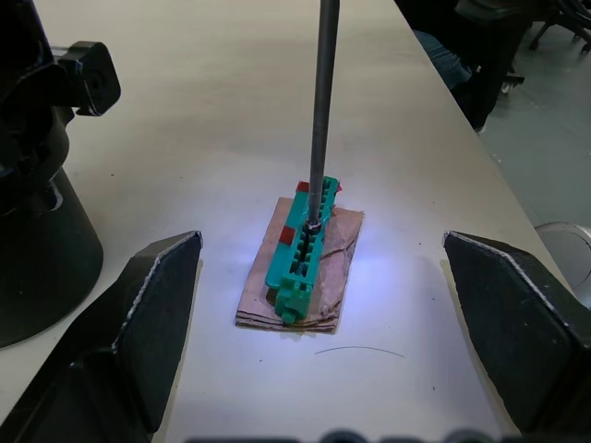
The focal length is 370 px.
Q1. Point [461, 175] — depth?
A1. 14.0 centimeters.

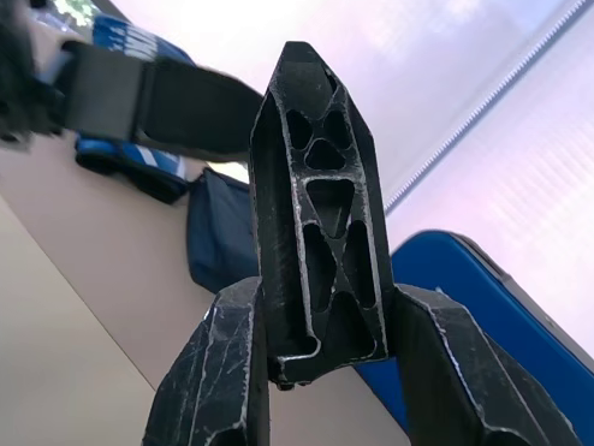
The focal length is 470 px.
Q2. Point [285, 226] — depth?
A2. 9.6 centimeters.

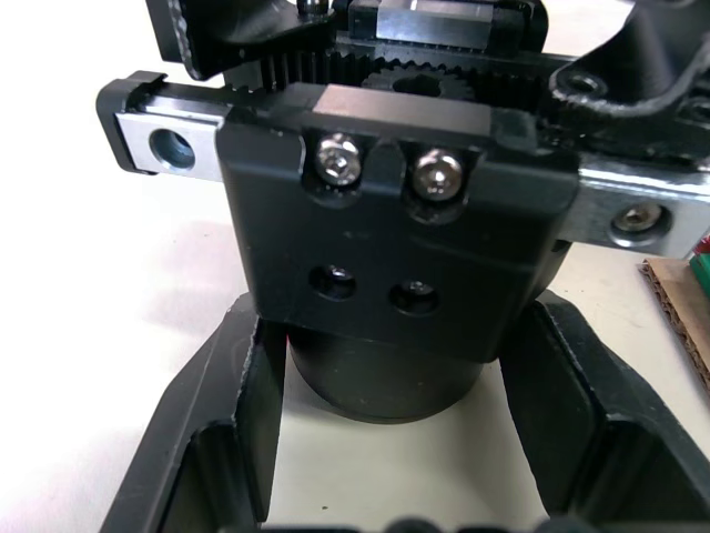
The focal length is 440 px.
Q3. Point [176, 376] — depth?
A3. 6.4 centimeters.

